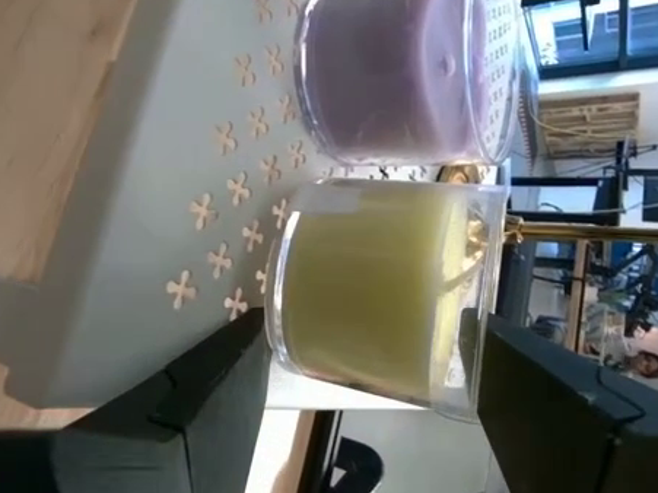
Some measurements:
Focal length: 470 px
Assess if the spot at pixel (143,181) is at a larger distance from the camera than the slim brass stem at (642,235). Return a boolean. False
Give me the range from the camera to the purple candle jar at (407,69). 10.2 cm.
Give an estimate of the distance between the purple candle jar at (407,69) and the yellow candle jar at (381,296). 4.9 cm.
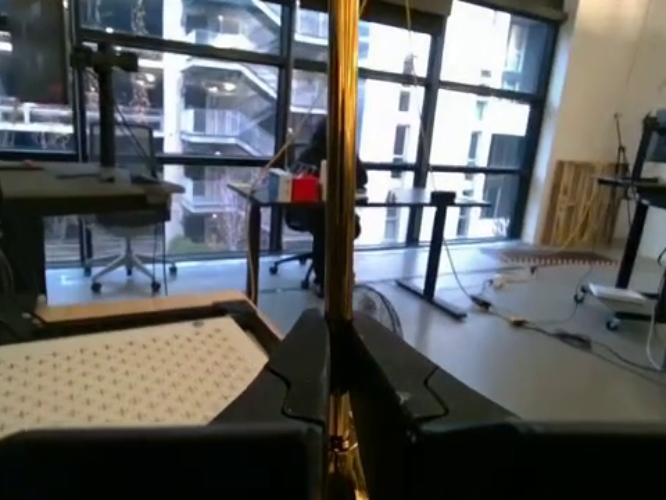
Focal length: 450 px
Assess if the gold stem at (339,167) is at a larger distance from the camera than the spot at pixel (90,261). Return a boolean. False
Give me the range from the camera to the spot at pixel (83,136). 320.7 cm.
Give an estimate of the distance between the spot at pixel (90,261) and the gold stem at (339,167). 371.4 cm.
